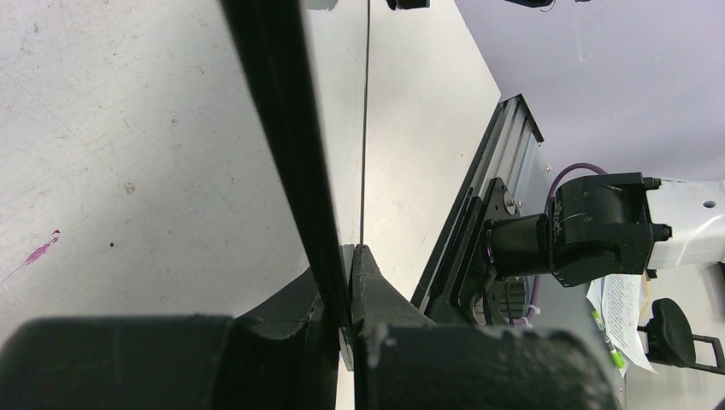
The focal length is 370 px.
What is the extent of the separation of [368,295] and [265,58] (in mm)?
64

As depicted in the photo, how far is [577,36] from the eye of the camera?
1.618 ft

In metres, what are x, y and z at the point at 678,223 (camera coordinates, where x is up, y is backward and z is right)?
(-0.010, -0.274, 0.239)

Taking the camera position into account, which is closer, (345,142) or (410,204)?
(345,142)

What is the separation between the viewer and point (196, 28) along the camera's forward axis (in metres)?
0.21

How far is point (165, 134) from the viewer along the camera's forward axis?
0.624 feet

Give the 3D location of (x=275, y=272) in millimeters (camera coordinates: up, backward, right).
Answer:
(-37, -220, -50)

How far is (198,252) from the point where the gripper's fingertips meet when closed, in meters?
0.09

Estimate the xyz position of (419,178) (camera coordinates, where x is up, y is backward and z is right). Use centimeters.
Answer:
(3.0, -34.8, 5.5)

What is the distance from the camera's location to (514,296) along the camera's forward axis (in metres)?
0.41

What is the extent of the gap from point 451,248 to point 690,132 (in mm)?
417

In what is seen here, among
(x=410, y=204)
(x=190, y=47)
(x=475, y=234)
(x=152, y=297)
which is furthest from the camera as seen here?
(x=475, y=234)

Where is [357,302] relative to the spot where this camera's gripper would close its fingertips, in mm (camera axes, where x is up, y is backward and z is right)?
(-5, 63, 4)

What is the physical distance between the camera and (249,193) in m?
0.22

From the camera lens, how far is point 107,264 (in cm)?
16.1

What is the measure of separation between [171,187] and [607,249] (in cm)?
31.6

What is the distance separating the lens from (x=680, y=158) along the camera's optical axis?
531mm

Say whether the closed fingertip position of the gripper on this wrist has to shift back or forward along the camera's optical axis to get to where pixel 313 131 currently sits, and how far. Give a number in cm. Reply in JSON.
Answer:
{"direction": "back", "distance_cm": 10.1}

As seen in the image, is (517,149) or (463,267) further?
(517,149)

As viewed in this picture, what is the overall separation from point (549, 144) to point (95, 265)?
25.41 inches

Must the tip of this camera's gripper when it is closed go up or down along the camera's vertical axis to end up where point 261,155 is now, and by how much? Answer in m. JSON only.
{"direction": "up", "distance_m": 0.051}

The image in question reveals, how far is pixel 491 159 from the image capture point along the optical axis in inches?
18.33

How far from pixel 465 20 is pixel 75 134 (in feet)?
1.71

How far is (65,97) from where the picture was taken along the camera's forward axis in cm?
16.2

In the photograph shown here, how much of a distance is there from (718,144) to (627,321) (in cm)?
38.9

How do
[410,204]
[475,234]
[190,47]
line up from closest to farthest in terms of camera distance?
[190,47], [410,204], [475,234]

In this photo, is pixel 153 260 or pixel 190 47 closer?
pixel 153 260
